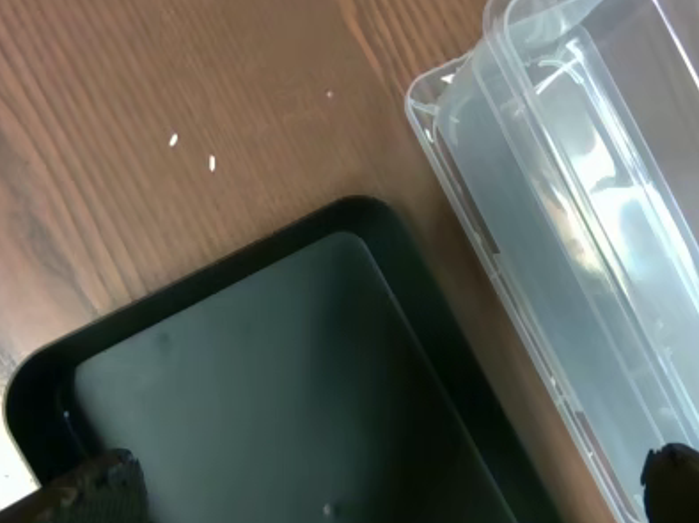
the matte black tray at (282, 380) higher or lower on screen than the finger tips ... Higher.
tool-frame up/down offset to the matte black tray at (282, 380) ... 4.1 inches down.
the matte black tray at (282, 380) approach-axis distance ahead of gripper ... 6.6 inches.
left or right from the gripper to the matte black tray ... Left.
